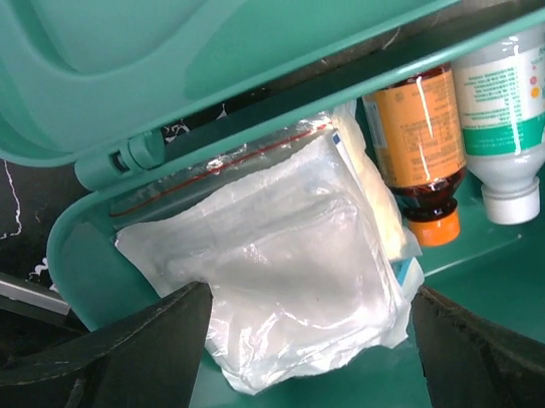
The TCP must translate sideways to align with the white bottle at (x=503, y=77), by 3 inches right.
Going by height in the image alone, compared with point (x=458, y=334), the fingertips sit higher.
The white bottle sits 7 inches from the camera.
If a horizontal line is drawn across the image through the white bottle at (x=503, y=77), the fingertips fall below it.
